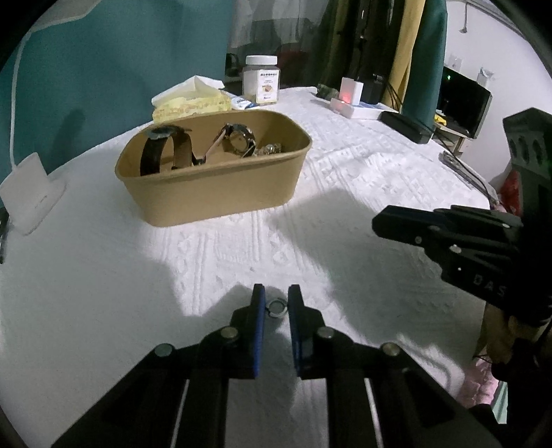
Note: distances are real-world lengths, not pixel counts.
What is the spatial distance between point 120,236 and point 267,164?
0.465 ft

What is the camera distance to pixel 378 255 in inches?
6.42

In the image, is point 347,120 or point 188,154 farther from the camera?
point 347,120

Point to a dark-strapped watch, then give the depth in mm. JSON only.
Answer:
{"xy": [161, 147], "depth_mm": 139}

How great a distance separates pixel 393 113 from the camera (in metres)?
0.413

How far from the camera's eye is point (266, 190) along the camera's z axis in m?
0.172

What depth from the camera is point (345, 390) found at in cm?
4.6

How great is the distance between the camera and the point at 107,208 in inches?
6.96

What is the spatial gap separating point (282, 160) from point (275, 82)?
13.25 inches

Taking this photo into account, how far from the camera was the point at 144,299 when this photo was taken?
0.395ft

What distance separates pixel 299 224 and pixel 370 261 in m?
0.066

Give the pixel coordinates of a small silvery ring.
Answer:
[277, 308]

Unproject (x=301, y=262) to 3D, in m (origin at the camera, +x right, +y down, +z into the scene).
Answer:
(0.019, 0.028, 0.154)

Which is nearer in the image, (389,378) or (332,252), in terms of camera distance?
(389,378)

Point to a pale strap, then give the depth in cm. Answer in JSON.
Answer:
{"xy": [215, 144], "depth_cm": 20.7}

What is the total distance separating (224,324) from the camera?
0.386 feet

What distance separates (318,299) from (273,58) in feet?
1.435

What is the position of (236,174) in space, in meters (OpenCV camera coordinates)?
(-0.028, -0.035, 0.148)

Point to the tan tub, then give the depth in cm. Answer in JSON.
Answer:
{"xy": [214, 192], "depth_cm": 15.5}

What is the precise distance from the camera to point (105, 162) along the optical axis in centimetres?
24.2

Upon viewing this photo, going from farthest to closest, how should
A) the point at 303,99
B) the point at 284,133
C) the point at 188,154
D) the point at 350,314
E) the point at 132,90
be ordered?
the point at 303,99 > the point at 132,90 > the point at 284,133 > the point at 188,154 > the point at 350,314

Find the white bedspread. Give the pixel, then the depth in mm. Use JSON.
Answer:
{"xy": [364, 165], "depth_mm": 249}
